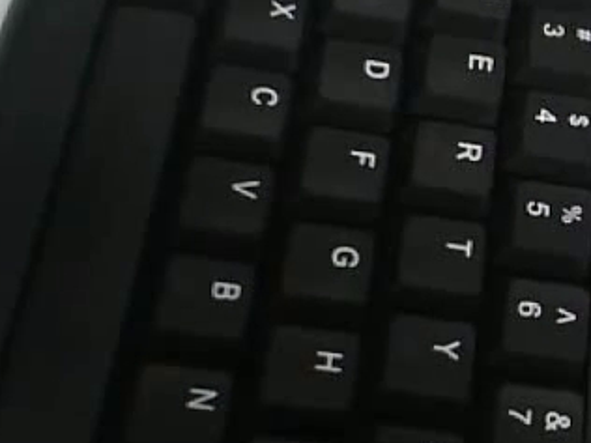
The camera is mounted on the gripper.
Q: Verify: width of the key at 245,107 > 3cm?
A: no
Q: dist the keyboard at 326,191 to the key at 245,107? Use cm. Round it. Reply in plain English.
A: roughly 2cm
